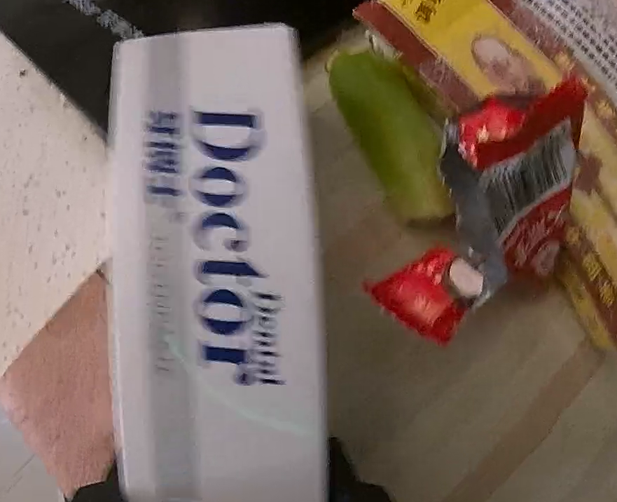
(1) Not the pixel distance, the real one: how far is the surface at (269,346) from the surface at (125,71)?
Solution: 76mm
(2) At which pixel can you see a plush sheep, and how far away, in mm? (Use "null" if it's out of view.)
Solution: null
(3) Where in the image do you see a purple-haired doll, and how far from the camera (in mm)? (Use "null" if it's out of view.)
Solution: null
(4) I'd like to know the distance between the surface at (572,319) and the toothpaste box at (218,308). (Use "null" if it's out of view.)
Solution: 128mm
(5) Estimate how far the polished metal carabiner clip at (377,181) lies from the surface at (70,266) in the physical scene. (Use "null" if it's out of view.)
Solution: null
